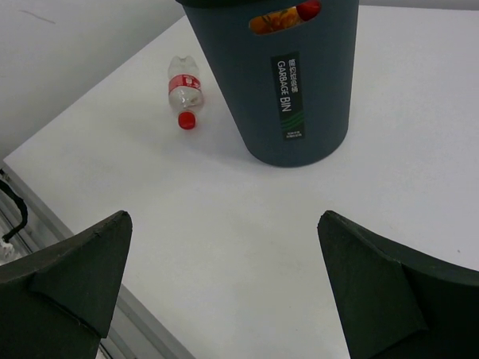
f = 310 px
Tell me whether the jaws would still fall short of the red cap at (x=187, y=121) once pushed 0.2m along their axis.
yes
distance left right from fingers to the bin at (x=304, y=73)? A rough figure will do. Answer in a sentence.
I need to move sideways to line up with the bin at (x=304, y=73), and the move is 0.08m to the right.
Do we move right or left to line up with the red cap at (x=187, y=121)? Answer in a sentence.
Compared with the jaws, the red cap at (x=187, y=121) is off to the left.
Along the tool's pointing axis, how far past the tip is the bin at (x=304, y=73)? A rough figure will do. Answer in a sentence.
To be level with the bin at (x=304, y=73), the gripper must still advance 0.19m.
